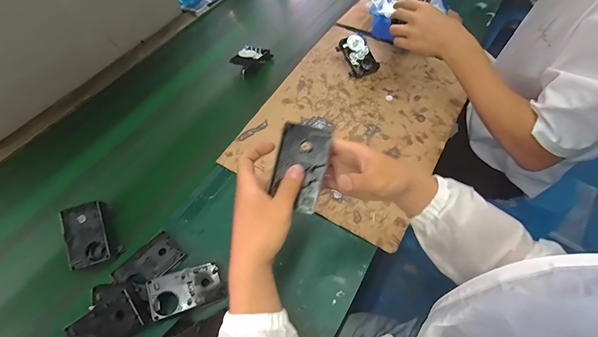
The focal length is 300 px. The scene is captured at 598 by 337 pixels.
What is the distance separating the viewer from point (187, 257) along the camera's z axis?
1.685 ft

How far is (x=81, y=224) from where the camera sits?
19.66 inches

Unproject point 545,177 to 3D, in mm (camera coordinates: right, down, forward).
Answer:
(606, 22, 745)

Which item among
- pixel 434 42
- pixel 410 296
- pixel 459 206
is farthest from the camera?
pixel 410 296

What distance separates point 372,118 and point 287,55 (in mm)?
798

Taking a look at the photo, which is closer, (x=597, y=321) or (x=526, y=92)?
(x=597, y=321)

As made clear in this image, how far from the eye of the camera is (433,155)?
1.976 ft

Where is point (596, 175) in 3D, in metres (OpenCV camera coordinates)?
(1.359, 0.030, 1.382)

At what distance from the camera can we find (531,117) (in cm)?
51.8

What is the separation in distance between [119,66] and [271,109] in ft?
1.49

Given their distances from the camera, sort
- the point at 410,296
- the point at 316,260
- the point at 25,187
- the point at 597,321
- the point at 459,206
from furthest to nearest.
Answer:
the point at 410,296
the point at 25,187
the point at 316,260
the point at 459,206
the point at 597,321

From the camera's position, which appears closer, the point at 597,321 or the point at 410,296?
the point at 597,321

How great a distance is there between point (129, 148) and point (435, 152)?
0.73 m

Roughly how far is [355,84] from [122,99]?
60.0cm

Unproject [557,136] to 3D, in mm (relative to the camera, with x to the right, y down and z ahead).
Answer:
(418, -51, 490)

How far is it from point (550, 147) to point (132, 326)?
0.70 m

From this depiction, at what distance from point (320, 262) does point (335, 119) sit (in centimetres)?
30.8

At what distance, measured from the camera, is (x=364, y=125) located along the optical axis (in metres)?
0.65

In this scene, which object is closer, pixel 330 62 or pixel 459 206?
pixel 459 206

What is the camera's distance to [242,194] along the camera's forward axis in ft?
1.11

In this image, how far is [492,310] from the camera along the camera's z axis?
303 millimetres

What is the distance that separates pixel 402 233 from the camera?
1.697ft

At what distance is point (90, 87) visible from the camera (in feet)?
2.52
